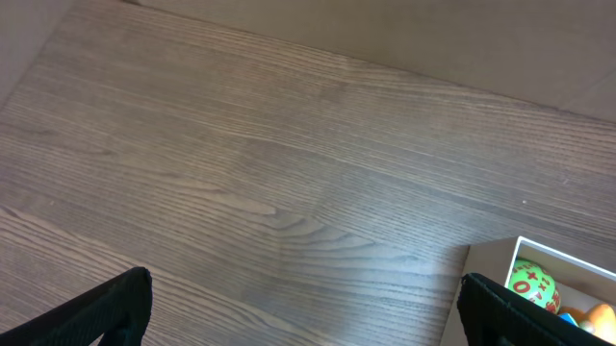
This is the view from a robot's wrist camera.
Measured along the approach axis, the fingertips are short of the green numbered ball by 6.3 inches.
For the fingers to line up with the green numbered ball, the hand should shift 8.8 inches to the right.
